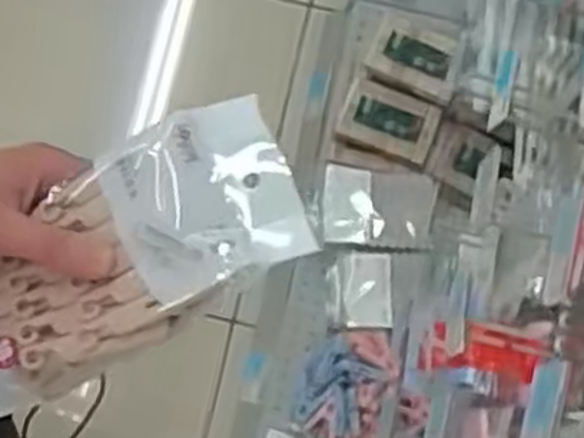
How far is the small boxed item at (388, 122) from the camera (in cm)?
148.0
